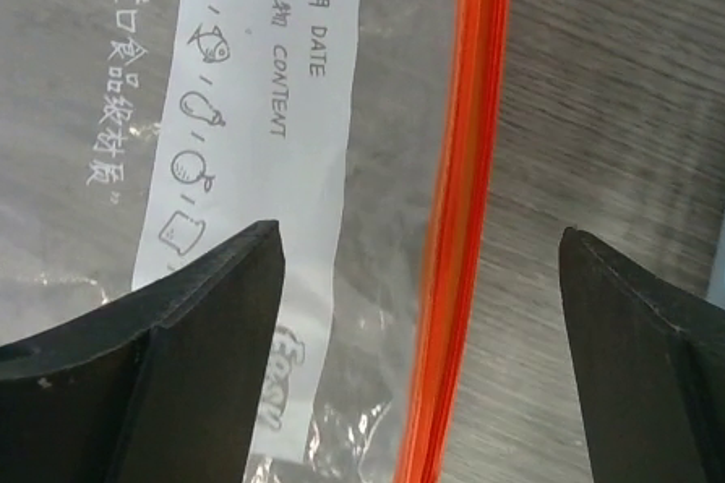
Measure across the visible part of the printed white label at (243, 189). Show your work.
True span: about 6.7 cm
Opposite edges: (152, 180), (343, 199)
Span in pixels = sqrt((343 - 152)^2 + (199 - 180)^2) = 192 px
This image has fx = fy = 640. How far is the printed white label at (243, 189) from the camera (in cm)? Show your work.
Distance from the camera = focal length * true span / span in pixels = 640 * 6.7 / 192 = 22.3 cm
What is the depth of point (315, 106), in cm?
19.9
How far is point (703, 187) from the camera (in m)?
0.19
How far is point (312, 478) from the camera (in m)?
0.24
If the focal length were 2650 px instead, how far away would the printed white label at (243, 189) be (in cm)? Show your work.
Distance from the camera = focal length * true span / span in pixels = 2650 * 6.7 / 192 = 92.5 cm
